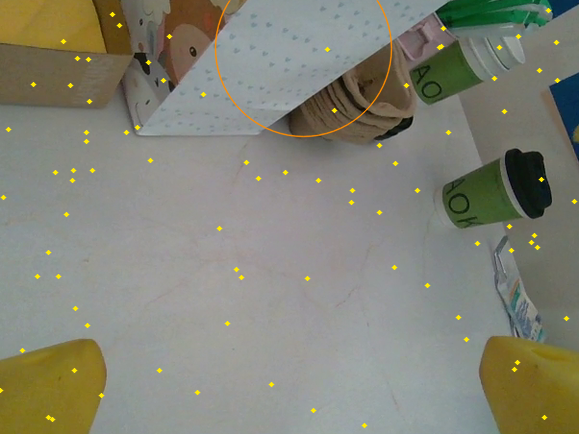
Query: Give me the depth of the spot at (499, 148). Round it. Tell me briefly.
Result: Around 74 cm.
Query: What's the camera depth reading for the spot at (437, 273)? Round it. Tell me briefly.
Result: About 47 cm from the camera.
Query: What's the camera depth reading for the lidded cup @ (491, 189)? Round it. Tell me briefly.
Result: Roughly 46 cm from the viewpoint.
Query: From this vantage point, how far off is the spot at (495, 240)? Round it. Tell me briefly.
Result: 63 cm.
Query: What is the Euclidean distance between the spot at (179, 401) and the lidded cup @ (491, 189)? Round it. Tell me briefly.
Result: Roughly 41 cm.
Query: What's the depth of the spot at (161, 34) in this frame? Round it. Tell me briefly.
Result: Looks like 21 cm.
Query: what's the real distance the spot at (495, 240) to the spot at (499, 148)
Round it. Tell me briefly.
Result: About 22 cm.
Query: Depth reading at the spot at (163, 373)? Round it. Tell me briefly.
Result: Estimated at 23 cm.
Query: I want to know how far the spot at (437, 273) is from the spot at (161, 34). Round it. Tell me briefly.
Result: It comes to 40 cm.
